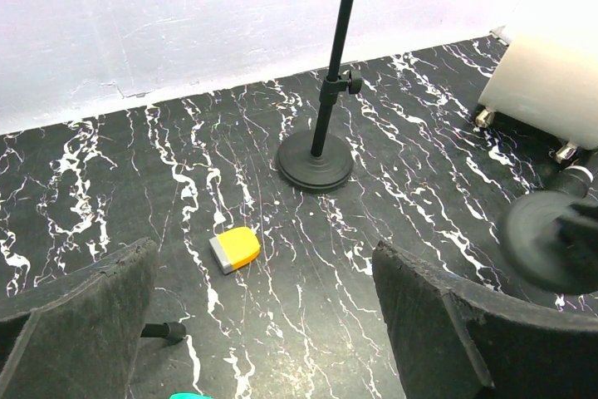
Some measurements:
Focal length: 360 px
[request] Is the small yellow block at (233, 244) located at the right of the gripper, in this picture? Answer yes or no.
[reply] no
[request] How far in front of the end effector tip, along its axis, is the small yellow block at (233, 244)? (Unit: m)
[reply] about 0.151 m
